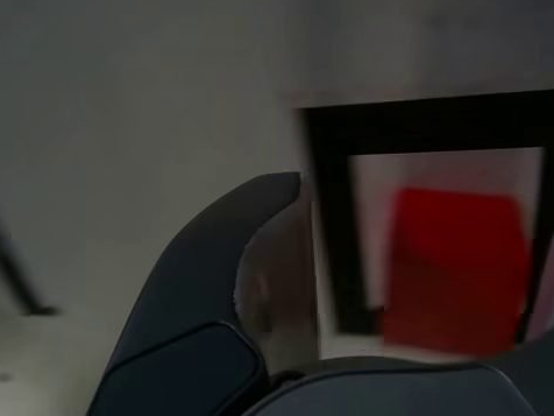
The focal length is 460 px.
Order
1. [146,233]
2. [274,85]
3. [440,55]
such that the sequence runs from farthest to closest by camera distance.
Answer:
[146,233]
[274,85]
[440,55]

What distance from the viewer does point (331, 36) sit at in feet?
0.483

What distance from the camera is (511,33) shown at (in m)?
0.131

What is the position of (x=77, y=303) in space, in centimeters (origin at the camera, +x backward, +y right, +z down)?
(-25.8, -11.1, 5.3)

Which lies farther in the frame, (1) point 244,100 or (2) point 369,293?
(2) point 369,293

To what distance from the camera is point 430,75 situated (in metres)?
0.144

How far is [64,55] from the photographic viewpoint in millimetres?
181

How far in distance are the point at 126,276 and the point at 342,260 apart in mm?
114

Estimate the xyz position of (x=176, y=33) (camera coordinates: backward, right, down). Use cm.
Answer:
(-16.3, -3.5, -6.1)

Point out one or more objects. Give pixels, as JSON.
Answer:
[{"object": "red cube", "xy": [455, 268]}]

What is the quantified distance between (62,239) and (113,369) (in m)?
0.186

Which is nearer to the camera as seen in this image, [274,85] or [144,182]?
[274,85]

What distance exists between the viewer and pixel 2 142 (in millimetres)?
214

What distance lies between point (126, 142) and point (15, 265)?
0.118 metres

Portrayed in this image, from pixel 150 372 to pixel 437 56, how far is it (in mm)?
123

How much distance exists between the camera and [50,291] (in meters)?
0.260

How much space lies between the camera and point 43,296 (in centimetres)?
26.4

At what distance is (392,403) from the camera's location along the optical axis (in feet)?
0.181
